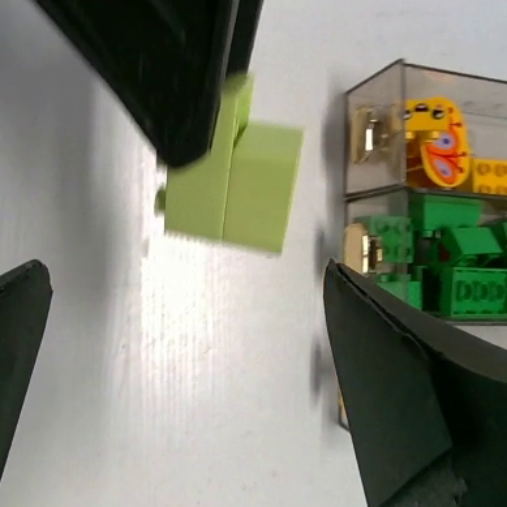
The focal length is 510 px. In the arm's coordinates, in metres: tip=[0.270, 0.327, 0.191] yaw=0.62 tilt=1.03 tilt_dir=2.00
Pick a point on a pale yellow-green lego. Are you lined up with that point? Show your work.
Pale yellow-green lego: at (228, 197)
Where the gripper would land if lowered vertically: (111, 275)
Offset right in the picture ~ 0.012 m
Offset up in the picture ~ 0.023 m
Picture right, in the arm's axes = (cos(yaw), sin(yaw)) = (cos(0.62), sin(0.62)) = (0.814, 0.581)
Picture up, in the arm's axes = (-sin(yaw), cos(yaw)) = (-0.581, 0.814)
Move = offset right * picture right + offset up * picture up = 0.012 * (0.814, 0.581) + 0.023 * (-0.581, 0.814) = (-0.004, 0.026) m
New position = tip + move = (0.270, 0.327) + (-0.004, 0.026) = (0.266, 0.353) m
Distance to move = sqrt((-0.004)**2 + 0.026**2) = 0.026 m
Lined up (within 0.02 m)? 0.026 >= 0.02, so no
